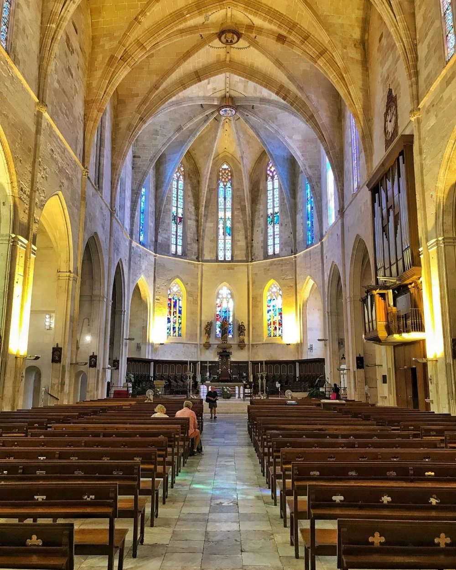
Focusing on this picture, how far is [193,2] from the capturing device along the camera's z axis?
20.3m

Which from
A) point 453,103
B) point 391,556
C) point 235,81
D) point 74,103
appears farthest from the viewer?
point 235,81

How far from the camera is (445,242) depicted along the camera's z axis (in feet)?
44.7

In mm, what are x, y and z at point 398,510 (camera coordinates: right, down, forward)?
(1292, 1707, 3697)

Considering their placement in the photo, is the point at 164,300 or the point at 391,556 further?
the point at 164,300

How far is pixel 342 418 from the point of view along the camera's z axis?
1009 cm

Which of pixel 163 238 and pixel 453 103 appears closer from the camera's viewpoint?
pixel 453 103

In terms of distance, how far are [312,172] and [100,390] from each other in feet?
57.2

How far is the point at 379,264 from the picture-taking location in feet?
58.7

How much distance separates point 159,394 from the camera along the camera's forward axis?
90.8ft

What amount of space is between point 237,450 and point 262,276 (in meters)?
23.7

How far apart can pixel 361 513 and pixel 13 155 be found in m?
13.0

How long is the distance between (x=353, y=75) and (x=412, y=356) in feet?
39.5

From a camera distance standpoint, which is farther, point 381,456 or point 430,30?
point 430,30

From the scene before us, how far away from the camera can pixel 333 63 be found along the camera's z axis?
20.6 meters

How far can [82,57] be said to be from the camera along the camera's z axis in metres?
19.8

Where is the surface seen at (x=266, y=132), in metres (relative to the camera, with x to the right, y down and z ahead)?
(2.56, -10.30, 32.81)

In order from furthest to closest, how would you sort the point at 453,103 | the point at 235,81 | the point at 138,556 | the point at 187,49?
1. the point at 235,81
2. the point at 187,49
3. the point at 453,103
4. the point at 138,556

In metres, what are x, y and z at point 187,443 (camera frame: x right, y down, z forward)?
(-0.85, 3.29, 10.11)

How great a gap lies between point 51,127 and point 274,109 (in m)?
17.5

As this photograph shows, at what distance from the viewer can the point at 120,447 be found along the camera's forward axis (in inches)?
252

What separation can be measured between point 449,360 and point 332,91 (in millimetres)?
16672

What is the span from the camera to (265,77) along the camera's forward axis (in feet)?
84.3
